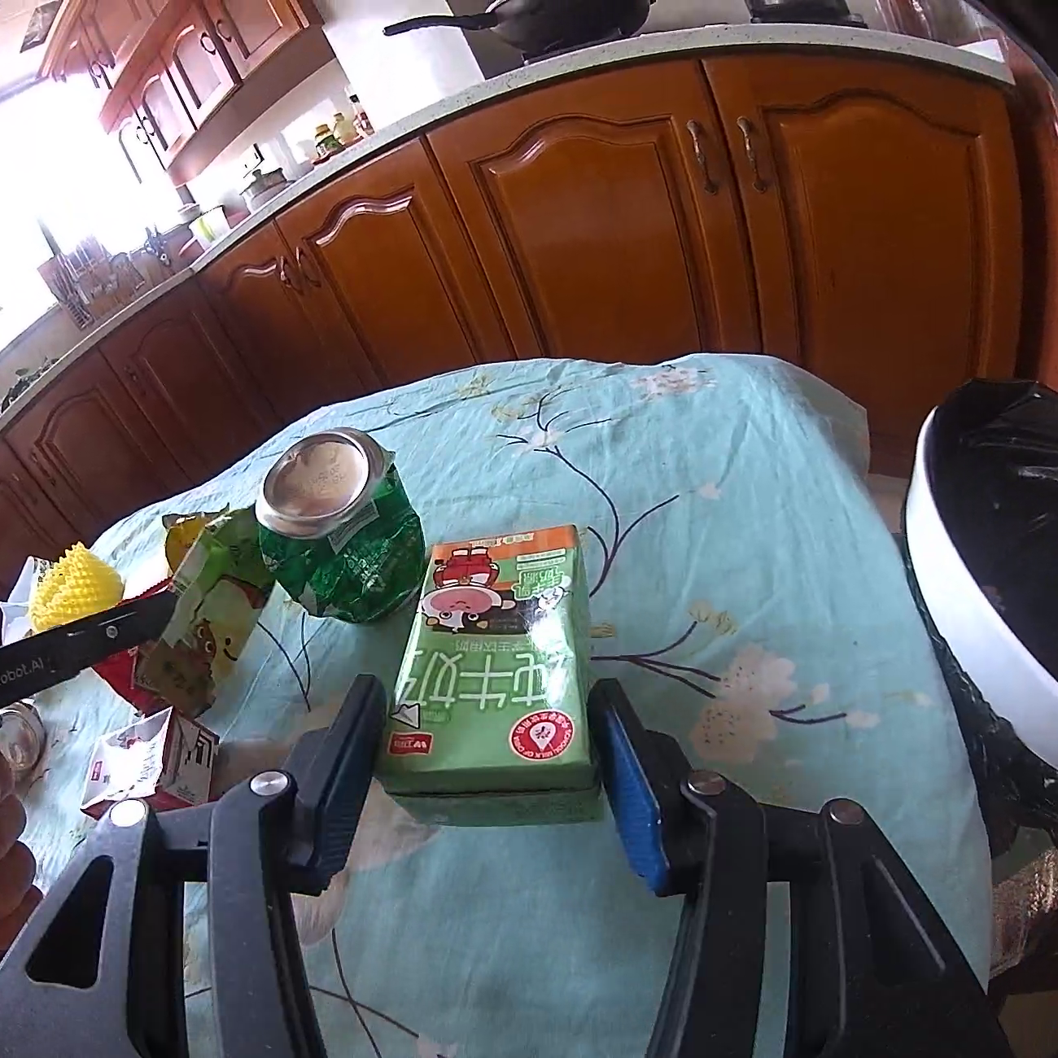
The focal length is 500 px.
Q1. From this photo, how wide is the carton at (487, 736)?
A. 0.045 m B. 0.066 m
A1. A.

